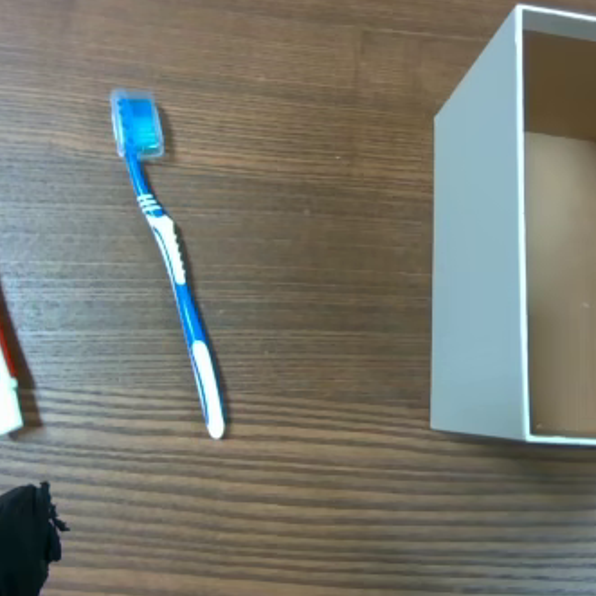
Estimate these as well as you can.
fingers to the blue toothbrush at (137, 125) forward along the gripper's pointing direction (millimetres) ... 245
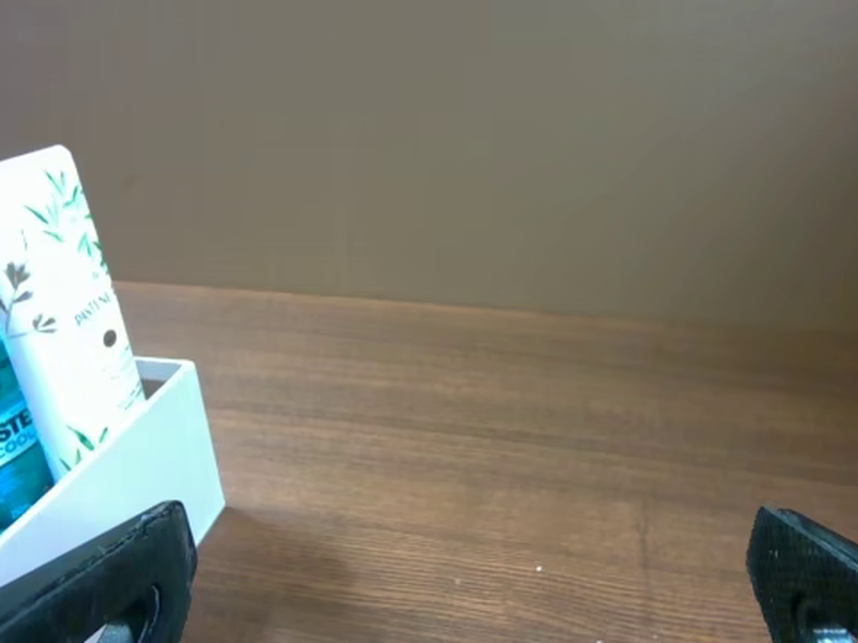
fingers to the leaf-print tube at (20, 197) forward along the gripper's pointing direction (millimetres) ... 160
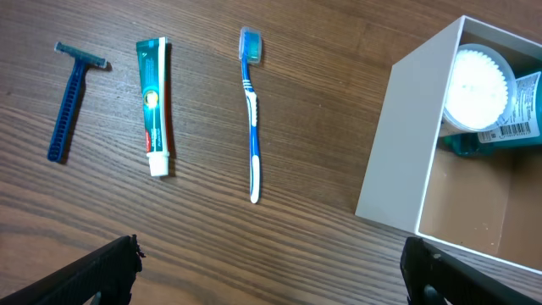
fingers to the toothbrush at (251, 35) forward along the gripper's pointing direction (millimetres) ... 252
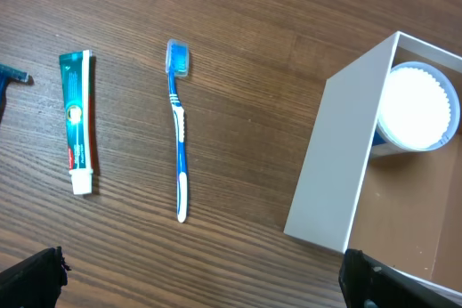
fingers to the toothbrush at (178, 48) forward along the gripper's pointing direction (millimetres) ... 252
